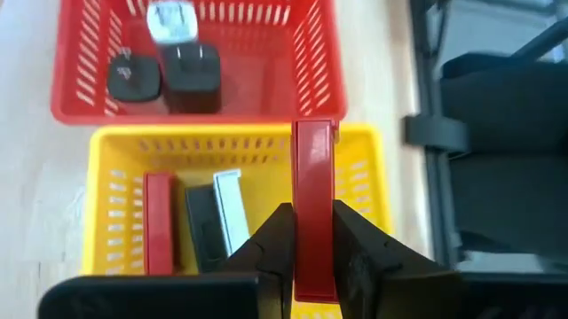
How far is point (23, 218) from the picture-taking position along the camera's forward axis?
0.572ft

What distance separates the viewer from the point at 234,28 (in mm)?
226

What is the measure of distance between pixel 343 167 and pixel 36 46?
226 mm

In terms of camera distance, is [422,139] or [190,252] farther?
[422,139]

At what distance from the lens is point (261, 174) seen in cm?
20.5

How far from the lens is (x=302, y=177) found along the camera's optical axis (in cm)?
9.5

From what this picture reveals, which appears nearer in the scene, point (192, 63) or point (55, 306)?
point (55, 306)

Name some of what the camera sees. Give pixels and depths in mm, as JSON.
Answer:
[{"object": "dark slab", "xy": [203, 228], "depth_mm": 159}, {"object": "yellow tray", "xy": [373, 191], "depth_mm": 168}]

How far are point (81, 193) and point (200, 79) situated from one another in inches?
4.22

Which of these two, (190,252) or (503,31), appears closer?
(190,252)

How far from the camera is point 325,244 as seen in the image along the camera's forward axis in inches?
3.65

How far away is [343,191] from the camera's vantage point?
193 millimetres

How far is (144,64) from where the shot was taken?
17.1cm

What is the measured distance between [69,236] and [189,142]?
0.102 m

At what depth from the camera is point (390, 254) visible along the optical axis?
66 mm

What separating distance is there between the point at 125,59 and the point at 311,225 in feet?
0.496

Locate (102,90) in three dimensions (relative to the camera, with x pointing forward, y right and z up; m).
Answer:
(0.171, -0.110, 0.043)

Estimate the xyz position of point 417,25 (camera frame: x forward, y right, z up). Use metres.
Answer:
(0.264, 0.122, 0.128)
